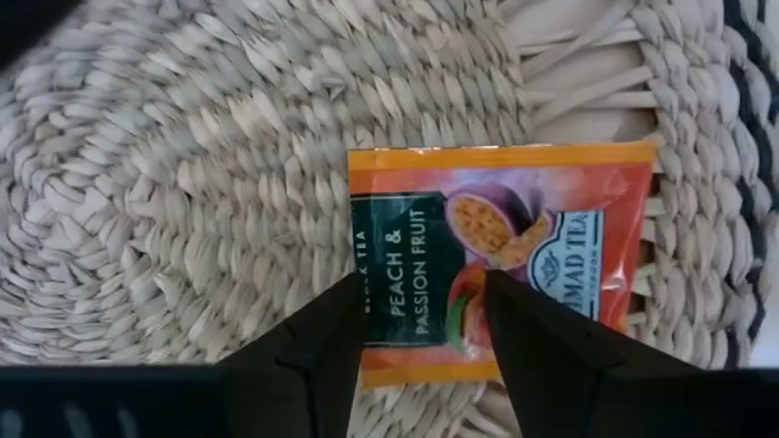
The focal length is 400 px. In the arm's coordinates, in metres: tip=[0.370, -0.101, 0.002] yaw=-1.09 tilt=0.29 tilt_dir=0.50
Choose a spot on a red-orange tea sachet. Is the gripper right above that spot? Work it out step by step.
Red-orange tea sachet: pixel (523, 231)
Where the gripper would land: (428, 291)
Gap right in the picture ≈ 0.022 m
Gap up in the picture ≈ 0.018 m
Picture right, in the arm's axes = (cos(yaw), sin(yaw)) = (cos(-1.09), sin(-1.09)) = (0.462, -0.887)
Picture up, in the arm's axes = (-sin(yaw), cos(yaw)) = (0.887, 0.462)
Move = gap right × picture right + gap up × picture up = 0.022 × (0.462, -0.887) + 0.018 × (0.887, 0.462) = (0.026, -0.011) m
Goal = tip + move = (0.370, -0.101) + (0.026, -0.011) = (0.396, -0.112) m
Length of the move = √(0.026² + (-0.011)²) = 0.028 m
Lined up (within 0.02 m)? 0.028 ≥ 0.02, so no
